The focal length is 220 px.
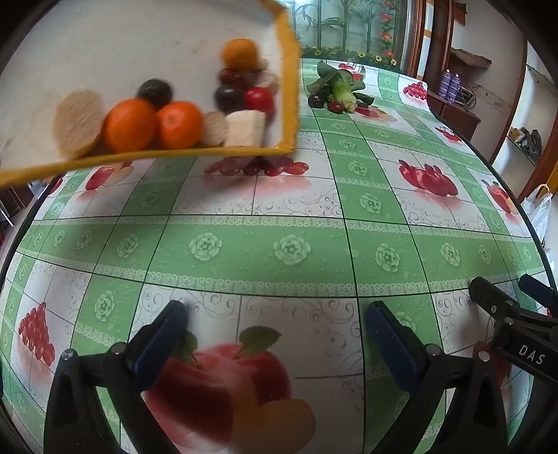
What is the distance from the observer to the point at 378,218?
0.154 meters

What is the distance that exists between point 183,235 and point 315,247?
0.092m

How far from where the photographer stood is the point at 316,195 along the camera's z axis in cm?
16.7

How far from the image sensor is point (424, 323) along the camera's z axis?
10.2 centimetres

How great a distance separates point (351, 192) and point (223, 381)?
0.540 feet

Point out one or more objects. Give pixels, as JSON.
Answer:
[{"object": "tray", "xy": [223, 152]}]

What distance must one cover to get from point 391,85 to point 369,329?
0.579m

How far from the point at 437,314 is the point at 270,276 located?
11.4cm

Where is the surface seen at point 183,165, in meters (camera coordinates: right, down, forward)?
(-0.094, -0.077, 0.196)

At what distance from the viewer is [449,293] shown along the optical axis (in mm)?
113

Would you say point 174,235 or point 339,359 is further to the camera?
point 174,235

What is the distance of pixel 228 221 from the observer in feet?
0.494

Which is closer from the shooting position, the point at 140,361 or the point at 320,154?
the point at 140,361

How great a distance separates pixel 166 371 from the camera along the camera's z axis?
0.287 ft

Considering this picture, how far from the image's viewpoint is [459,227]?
151 mm

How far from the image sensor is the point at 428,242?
140mm

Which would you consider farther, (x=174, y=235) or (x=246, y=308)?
(x=174, y=235)

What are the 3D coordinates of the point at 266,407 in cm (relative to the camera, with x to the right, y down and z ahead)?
(-0.4, 8.0, 8.0)
